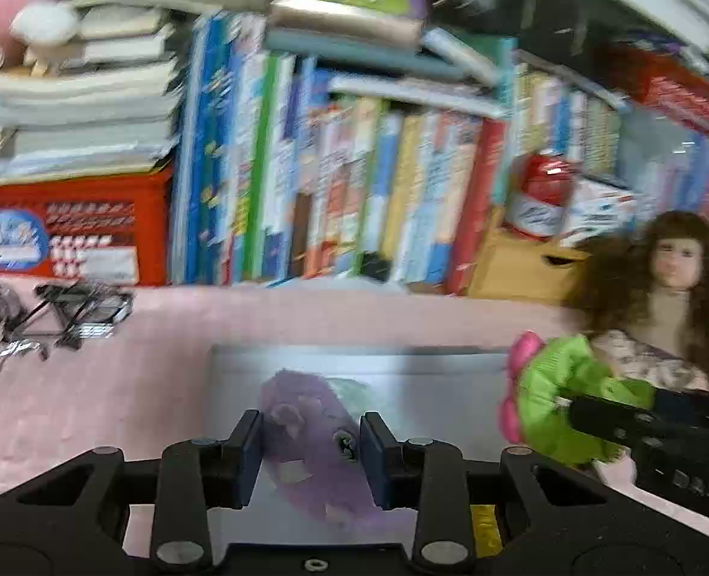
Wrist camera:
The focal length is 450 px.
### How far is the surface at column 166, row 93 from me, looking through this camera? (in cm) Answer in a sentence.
The distance from the camera to the surface at column 166, row 93 is 36.0 cm.

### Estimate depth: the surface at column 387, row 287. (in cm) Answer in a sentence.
The surface at column 387, row 287 has a depth from the camera of 57.9 cm.

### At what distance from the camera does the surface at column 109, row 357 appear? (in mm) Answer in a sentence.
Relative to the camera, the surface at column 109, row 357 sits at a depth of 362 mm.

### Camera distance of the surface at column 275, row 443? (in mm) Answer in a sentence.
Looking through the camera, the surface at column 275, row 443 is about 131 mm away.

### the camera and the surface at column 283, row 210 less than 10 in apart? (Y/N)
N

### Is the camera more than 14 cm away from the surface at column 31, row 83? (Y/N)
Y

